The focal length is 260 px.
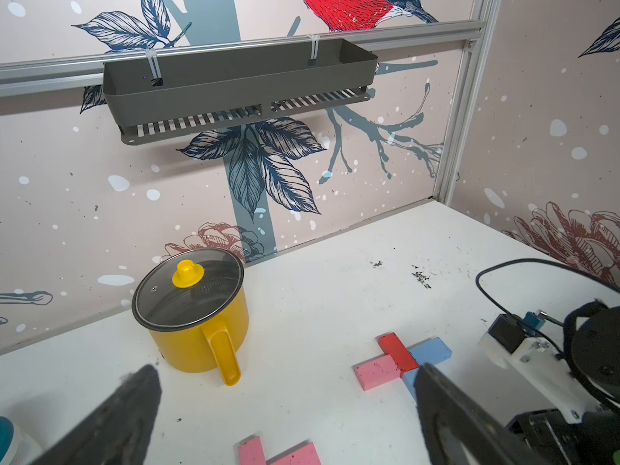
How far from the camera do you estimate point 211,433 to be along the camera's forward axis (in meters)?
0.350

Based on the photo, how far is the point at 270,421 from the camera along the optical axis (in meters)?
0.363

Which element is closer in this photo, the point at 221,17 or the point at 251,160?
the point at 221,17

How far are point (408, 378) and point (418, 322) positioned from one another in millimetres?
118

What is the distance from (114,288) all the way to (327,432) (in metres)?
0.500

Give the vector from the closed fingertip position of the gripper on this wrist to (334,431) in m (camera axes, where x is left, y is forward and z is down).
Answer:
(-0.040, 0.260, 0.198)

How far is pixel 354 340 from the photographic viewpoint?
46.3cm

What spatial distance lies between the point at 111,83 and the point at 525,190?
2.863ft

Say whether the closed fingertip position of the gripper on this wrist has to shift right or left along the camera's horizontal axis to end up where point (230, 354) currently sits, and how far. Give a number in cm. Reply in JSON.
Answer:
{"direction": "left", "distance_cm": 10.3}

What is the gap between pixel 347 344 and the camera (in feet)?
1.500

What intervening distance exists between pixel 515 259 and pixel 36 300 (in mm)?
998

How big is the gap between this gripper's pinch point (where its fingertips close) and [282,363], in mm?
369

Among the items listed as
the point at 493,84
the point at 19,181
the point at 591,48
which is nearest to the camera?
the point at 19,181

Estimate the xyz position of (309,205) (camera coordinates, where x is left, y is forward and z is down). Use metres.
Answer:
(0.005, 0.689, -0.067)

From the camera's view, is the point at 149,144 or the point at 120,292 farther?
the point at 120,292

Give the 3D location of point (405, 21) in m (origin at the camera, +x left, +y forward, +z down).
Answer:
(-0.208, 0.590, -0.435)

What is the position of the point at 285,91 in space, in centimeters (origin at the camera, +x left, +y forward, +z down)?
(3.8, 37.4, -19.2)

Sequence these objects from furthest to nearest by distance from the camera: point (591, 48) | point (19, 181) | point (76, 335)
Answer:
point (591, 48)
point (76, 335)
point (19, 181)

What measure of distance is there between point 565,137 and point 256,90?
2.095 ft

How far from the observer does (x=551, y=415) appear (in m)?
0.250

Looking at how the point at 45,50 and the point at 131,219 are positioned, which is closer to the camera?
the point at 45,50

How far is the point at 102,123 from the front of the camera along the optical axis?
1.340 feet

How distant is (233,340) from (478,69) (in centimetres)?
81.8

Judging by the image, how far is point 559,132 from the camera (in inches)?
23.32

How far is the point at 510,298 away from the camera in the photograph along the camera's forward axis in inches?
20.91

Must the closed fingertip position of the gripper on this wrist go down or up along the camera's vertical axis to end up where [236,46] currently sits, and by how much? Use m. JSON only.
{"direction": "up", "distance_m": 0.337}

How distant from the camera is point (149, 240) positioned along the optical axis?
0.528 meters
